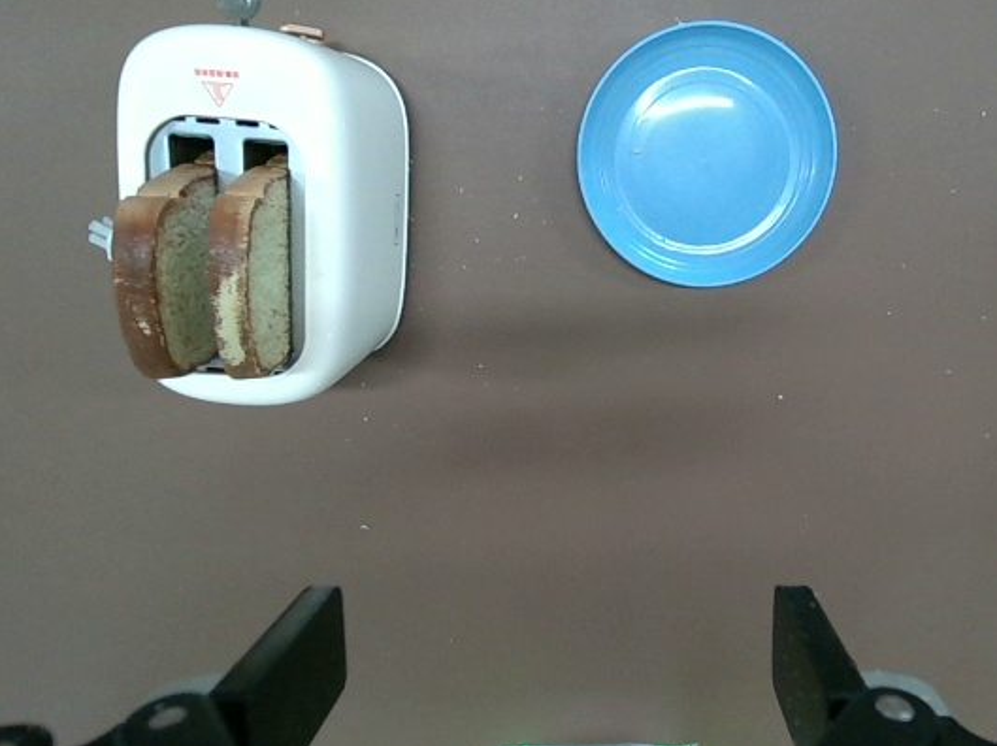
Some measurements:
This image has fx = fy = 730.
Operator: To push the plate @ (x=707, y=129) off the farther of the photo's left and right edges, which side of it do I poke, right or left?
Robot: Right.
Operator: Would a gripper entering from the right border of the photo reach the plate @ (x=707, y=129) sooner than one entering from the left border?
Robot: Yes.
